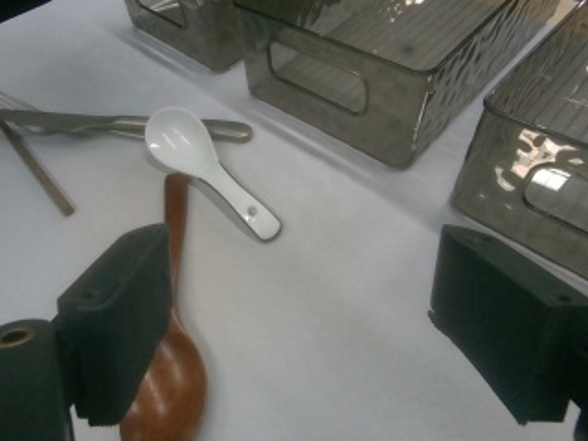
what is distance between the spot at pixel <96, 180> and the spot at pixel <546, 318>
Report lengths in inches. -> Roughly 11.4 in.
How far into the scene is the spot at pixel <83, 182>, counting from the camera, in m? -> Roughly 0.285 m.
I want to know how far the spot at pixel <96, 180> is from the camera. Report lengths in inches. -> Roughly 11.2 in.
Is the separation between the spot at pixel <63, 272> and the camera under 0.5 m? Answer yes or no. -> Yes.
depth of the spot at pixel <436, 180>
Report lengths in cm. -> Roughly 27.0 cm.
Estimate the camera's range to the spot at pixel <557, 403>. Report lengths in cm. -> Roughly 7.3 cm.
